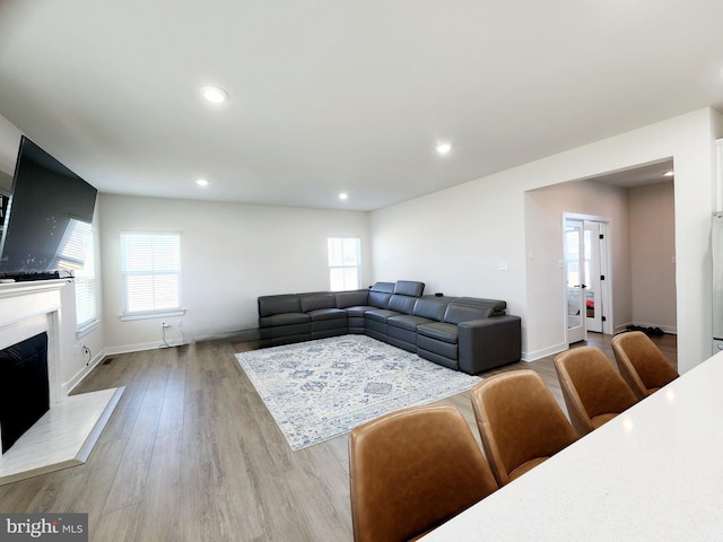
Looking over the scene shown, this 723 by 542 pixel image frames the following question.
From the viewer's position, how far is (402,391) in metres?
3.24

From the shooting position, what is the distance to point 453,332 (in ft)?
12.9

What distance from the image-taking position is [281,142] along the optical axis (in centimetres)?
305

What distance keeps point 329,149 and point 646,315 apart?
619cm

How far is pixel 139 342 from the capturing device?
16.8ft

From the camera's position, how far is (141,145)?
118 inches

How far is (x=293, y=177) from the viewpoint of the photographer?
4.27 meters

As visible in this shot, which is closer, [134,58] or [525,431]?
[525,431]

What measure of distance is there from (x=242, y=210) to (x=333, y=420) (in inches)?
177

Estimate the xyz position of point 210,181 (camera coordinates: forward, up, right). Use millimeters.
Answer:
(4293, 1245, -2090)

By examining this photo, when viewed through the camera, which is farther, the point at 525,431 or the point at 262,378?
the point at 262,378

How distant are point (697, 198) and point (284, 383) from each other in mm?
4324

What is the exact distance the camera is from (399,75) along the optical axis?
2016 millimetres

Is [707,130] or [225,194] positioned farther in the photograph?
[225,194]

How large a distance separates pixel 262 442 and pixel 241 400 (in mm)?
866

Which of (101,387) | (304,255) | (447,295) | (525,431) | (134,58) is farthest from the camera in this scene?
(304,255)

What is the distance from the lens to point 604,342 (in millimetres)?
4945

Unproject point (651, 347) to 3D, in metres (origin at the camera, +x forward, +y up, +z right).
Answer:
(1.84, -0.45, 1.72)

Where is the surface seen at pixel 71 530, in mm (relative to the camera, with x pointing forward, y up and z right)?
(1631, -1365, -1526)

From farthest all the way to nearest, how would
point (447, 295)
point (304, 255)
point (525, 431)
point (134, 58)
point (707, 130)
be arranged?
point (304, 255)
point (447, 295)
point (707, 130)
point (134, 58)
point (525, 431)

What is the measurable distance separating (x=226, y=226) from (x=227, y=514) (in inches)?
193

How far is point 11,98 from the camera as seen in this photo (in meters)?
2.17

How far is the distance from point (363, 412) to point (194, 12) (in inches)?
117
